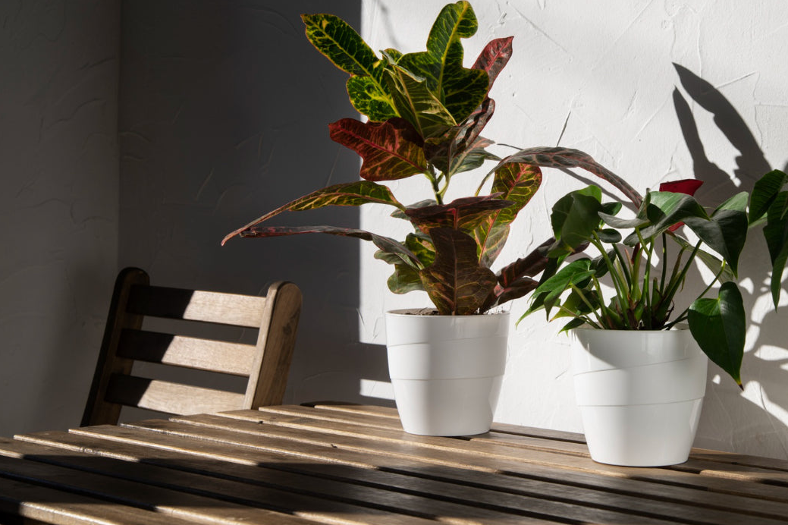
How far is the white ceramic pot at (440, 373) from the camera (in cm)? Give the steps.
Opposite edges: (447, 315), (447, 436)
True size ≈ 16.7 cm
Size in the image = 436 − 315 = 121 px
Focal length ≈ 930 px
Distance = focal length × true size / size in the image = 930 × 16.7 / 121 = 128.4 cm
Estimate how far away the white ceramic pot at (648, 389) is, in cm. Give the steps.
Opposite edges: (574, 391), (705, 391)
True size ≈ 15.4 cm
Size in the image = 705 − 574 = 131 px
Distance = focal length × true size / size in the image = 930 × 15.4 / 131 = 109.3 cm
